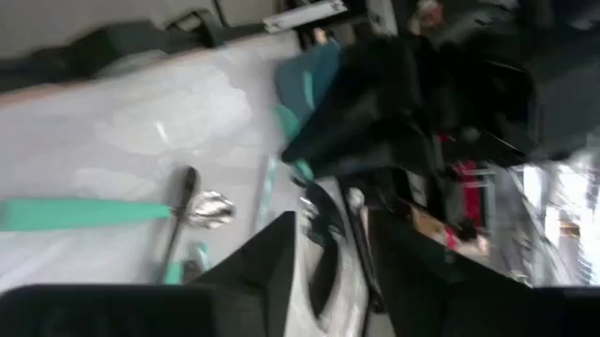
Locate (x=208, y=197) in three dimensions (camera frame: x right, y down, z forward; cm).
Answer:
(-9.4, 2.8, 30.7)

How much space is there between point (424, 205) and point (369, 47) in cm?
11.8

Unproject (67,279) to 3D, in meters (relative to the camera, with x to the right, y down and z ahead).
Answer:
(-0.154, 0.072, 0.197)

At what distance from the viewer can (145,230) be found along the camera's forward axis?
0.827 feet

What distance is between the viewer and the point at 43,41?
0.20 m

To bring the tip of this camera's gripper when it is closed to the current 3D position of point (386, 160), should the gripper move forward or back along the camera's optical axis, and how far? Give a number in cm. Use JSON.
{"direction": "forward", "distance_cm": 7.3}

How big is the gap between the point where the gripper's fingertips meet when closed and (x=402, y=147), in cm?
8.8

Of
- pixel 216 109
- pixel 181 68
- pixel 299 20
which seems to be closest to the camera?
pixel 181 68

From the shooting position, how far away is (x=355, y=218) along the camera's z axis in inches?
30.12

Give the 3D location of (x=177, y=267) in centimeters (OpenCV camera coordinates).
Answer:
(-11.1, 8.7, 26.9)

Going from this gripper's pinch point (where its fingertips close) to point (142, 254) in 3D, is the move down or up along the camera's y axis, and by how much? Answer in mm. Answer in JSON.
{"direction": "down", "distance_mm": 51}

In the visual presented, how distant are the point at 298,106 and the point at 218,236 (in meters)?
0.24

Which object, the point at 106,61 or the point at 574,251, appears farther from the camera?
the point at 574,251

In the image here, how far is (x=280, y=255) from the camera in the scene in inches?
2.83

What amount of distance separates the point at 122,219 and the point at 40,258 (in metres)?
0.05

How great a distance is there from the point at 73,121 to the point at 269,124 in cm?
27.1

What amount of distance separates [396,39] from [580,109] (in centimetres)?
8.8

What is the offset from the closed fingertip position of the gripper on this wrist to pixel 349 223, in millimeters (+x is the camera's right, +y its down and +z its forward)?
(110, 116, 654)

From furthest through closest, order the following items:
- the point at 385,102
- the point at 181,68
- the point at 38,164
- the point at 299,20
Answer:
the point at 299,20
the point at 181,68
the point at 38,164
the point at 385,102

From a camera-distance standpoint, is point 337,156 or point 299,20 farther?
point 299,20

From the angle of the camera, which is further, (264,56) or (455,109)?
(264,56)

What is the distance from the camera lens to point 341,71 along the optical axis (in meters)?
0.18

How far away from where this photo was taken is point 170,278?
0.26 meters

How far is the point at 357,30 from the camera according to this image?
564 mm

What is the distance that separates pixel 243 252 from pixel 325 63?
50.8 centimetres

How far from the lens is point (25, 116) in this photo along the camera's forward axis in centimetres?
18.4

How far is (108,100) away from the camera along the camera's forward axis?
23.1 cm
